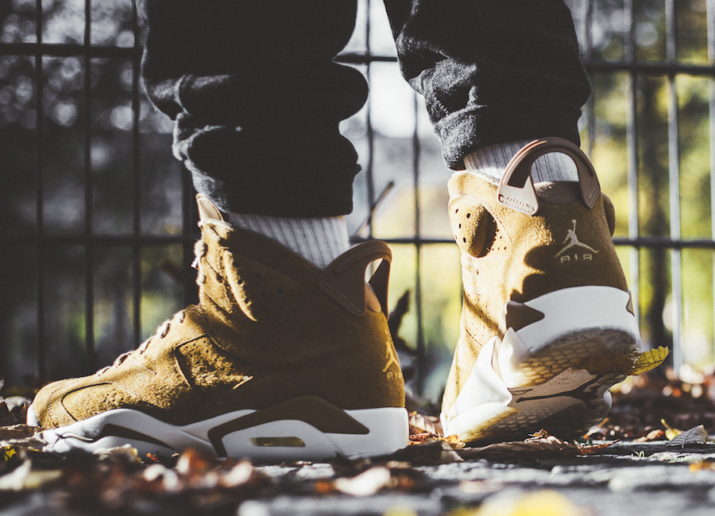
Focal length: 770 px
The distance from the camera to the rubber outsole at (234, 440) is 59.5 centimetres.
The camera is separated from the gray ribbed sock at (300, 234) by 63.2 centimetres.
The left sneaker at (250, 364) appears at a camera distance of 60.1 centimetres.
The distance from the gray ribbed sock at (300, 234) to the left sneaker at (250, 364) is 11.3 centimetres.
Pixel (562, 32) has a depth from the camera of 66.8 centimetres.
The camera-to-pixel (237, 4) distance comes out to 62.7 centimetres.
